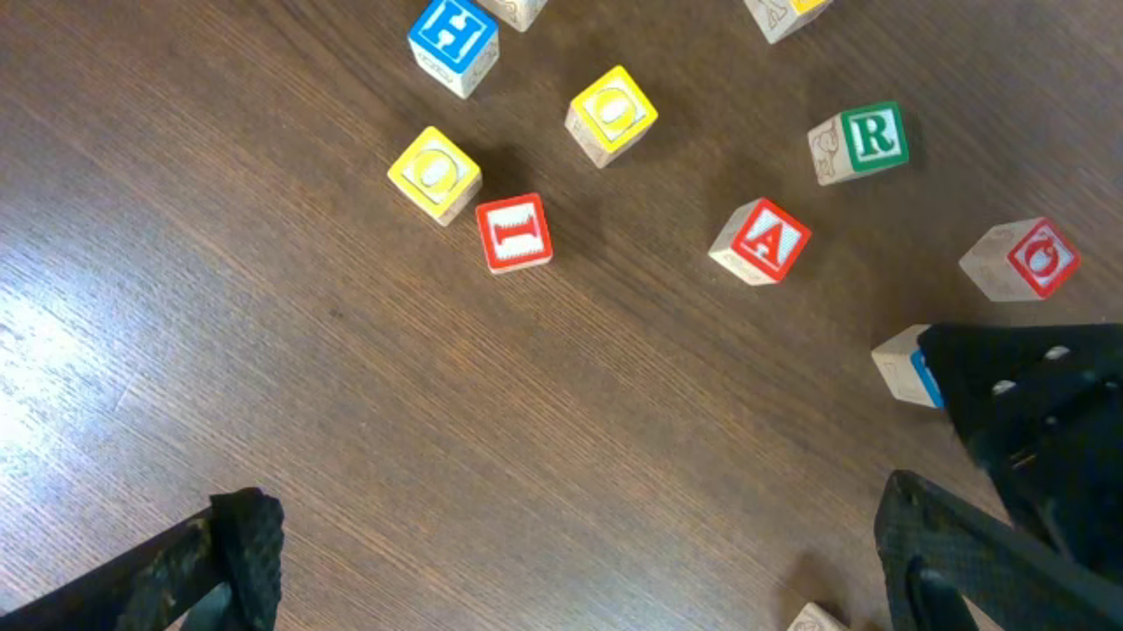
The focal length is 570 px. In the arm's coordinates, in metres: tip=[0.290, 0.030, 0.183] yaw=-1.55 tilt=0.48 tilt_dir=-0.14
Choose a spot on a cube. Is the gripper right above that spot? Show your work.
Cube: at (609, 120)
Where the gripper would land: (528, 391)
Offset right in the picture ≈ 0.036 m
Offset up in the picture ≈ 0.127 m
Picture right, in the arm's axes = (cos(yaw), sin(yaw)) = (cos(-1.55), sin(-1.55)) = (0.021, -1.000)
Picture up, in the arm's axes = (-sin(yaw), cos(yaw)) = (1.000, 0.021)
Move = offset right · picture right + offset up · picture up = 0.036 · (0.021, -1.000) + 0.127 · (1.000, 0.021) = (0.128, -0.033) m
Goal = tip + move = (0.290, 0.030) + (0.128, -0.033) = (0.418, -0.003) m
Distance to move = √(0.128² + (-0.033)²) = 0.132 m
Lined up (within 0.02 m)? 0.132 ≥ 0.02, so no
